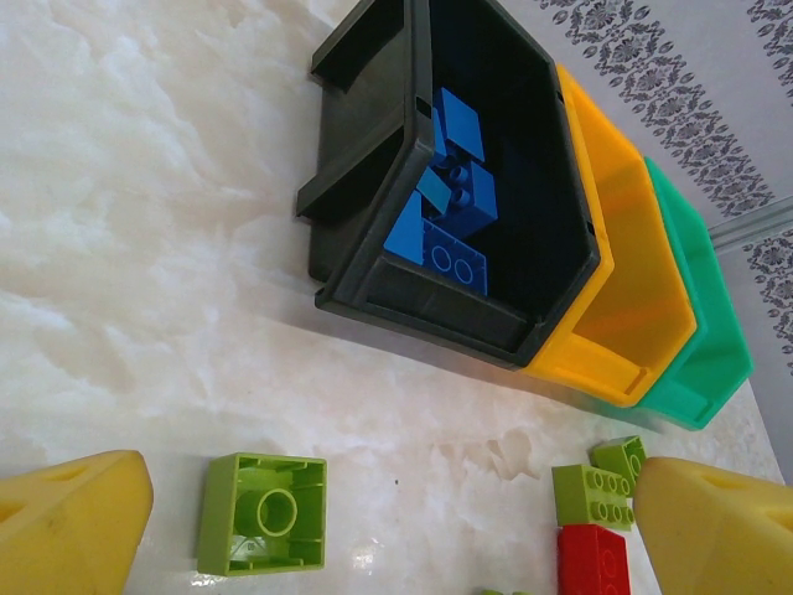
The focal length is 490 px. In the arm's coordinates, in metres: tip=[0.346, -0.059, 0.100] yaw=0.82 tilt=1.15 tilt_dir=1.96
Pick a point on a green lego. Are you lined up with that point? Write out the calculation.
Green lego: pixel (263, 520)
Where the gripper would land if it went straight down: (228, 509)
Error right in the image ~ 0.013 m
Error up in the image ~ -0.001 m
Image right, in the arm's axes = (cos(yaw), sin(yaw)) = (cos(0.82), sin(0.82)) = (0.682, 0.731)
Image up, in the arm's axes = (-sin(yaw), cos(yaw)) = (-0.731, 0.682)
Move = error right * image right + error up * image up = 0.013 * (0.682, 0.731) + (-0.001) * (-0.731, 0.682) = (0.010, 0.009) m
Target = tip + move = (0.346, -0.059) + (0.010, 0.009) = (0.356, -0.050) m
Length of the move = sqrt(0.010**2 + 0.009**2) = 0.013 m
Lined up (within 0.02 m)? 0.013 < 0.02, so yes
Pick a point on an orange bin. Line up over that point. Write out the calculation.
Orange bin: pixel (628, 322)
Where the gripper would land if it went straight down: (228, 509)
Error right in the image ~ 0.242 m
Error up in the image ~ 0.132 m
Image right, in the arm's axes = (cos(yaw), sin(yaw)) = (cos(0.82), sin(0.82)) = (0.682, 0.731)
Image up, in the arm's axes = (-sin(yaw), cos(yaw)) = (-0.731, 0.682)
Move = error right * image right + error up * image up = 0.242 * (0.682, 0.731) + 0.132 * (-0.731, 0.682) = (0.069, 0.267) m
Target = tip + move = (0.346, -0.059) + (0.069, 0.267) = (0.415, 0.208) m
Length of the move = sqrt(0.069**2 + 0.267**2) = 0.276 m
Lined up to begin with (within 0.02 m)? 0.276 >= 0.02, so no
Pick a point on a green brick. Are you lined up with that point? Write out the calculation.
Green brick: pixel (623, 458)
Where the gripper would land if it went straight down: (228, 509)
Error right in the image ~ 0.247 m
Error up in the image ~ 0.050 m
Image right, in the arm's axes = (cos(yaw), sin(yaw)) = (cos(0.82), sin(0.82)) = (0.682, 0.731)
Image up, in the arm's axes = (-sin(yaw), cos(yaw)) = (-0.731, 0.682)
Move = error right * image right + error up * image up = 0.247 * (0.682, 0.731) + 0.050 * (-0.731, 0.682) = (0.132, 0.215) m
Target = tip + move = (0.346, -0.059) + (0.132, 0.215) = (0.478, 0.156) m
Length of the move = sqrt(0.132**2 + 0.215**2) = 0.252 m
Lined up (within 0.02 m)? 0.252 >= 0.02, so no
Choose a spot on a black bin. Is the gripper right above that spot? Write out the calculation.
Black bin: pixel (381, 67)
Where the gripper would land if it went straight down: (228, 509)
Error right in the image ~ 0.017 m
Error up in the image ~ 0.173 m
Image right, in the arm's axes = (cos(yaw), sin(yaw)) = (cos(0.82), sin(0.82)) = (0.682, 0.731)
Image up, in the arm's axes = (-sin(yaw), cos(yaw)) = (-0.731, 0.682)
Move = error right * image right + error up * image up = 0.017 * (0.682, 0.731) + 0.173 * (-0.731, 0.682) = (-0.115, 0.130) m
Target = tip + move = (0.346, -0.059) + (-0.115, 0.130) = (0.231, 0.071) m
Length of the move = sqrt((-0.115)**2 + 0.130**2) = 0.174 m
Lined up (within 0.02 m)? 0.174 >= 0.02, so no
